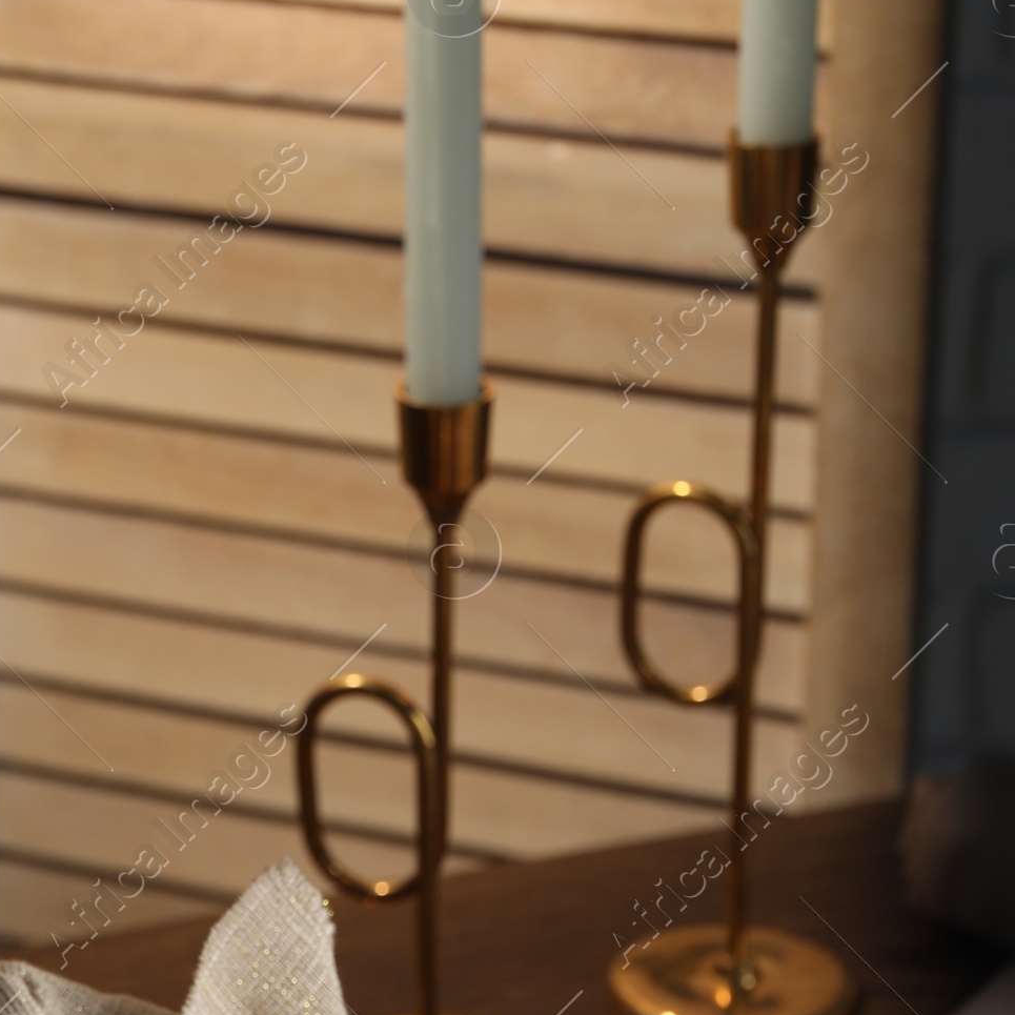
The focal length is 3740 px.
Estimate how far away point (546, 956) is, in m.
1.248
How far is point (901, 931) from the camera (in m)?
1.252
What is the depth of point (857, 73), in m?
1.603
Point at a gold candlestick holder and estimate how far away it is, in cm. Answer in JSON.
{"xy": [735, 953], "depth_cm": 122.0}
